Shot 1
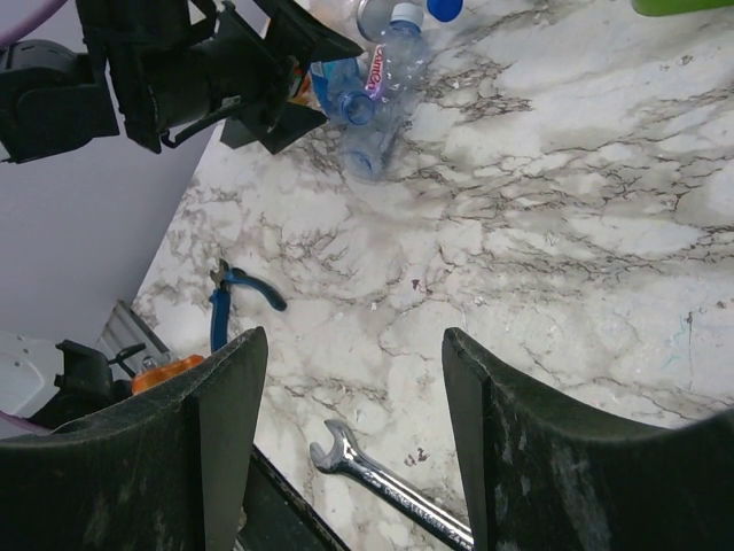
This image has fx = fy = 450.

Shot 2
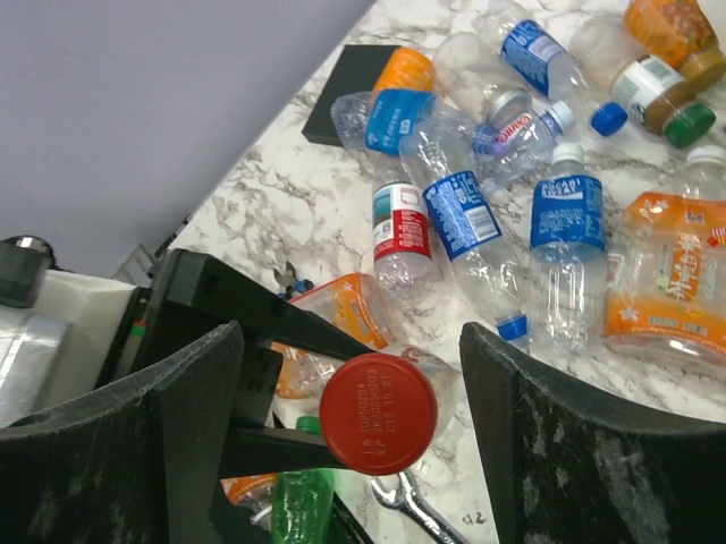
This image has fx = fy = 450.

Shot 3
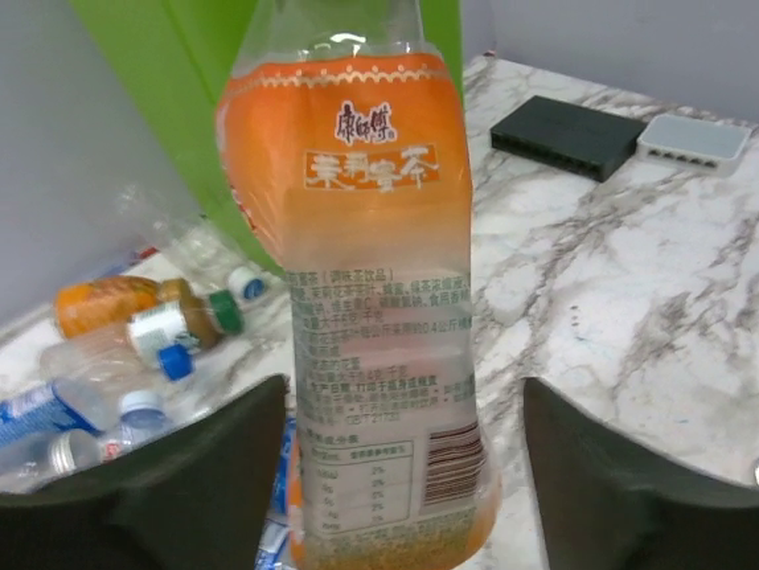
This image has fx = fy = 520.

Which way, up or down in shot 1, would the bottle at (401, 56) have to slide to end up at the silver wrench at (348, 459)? down
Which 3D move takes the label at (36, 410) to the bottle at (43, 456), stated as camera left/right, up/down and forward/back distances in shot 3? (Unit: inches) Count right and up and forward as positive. 1.0, -1.1, -1.1
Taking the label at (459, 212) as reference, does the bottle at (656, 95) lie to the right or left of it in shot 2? right
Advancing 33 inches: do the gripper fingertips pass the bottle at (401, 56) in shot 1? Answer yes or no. yes
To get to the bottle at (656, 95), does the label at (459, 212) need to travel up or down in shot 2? up
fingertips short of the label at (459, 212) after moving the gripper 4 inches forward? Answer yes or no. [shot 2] yes
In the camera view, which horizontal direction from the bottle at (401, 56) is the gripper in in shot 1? left
